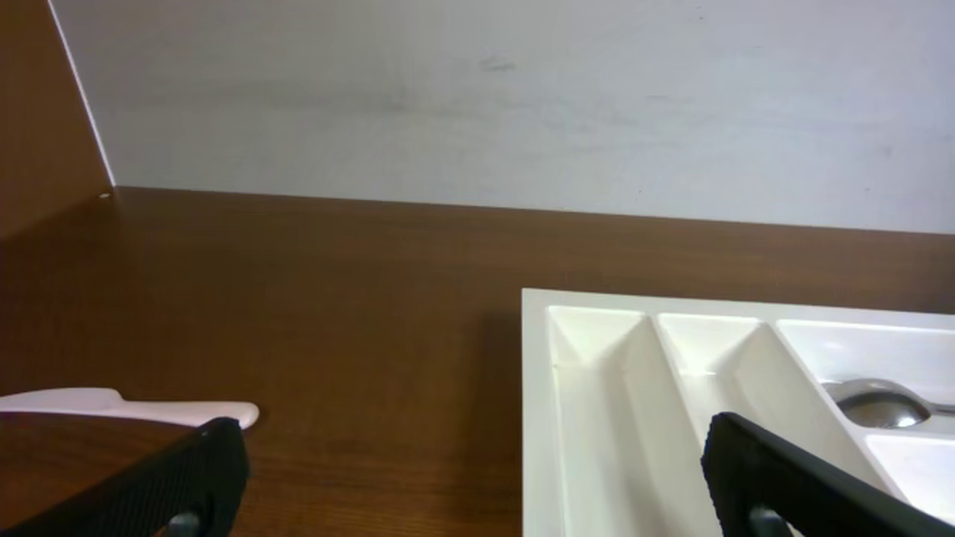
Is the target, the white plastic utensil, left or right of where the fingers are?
Left, I think.
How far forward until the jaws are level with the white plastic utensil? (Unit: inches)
7.0 inches more.
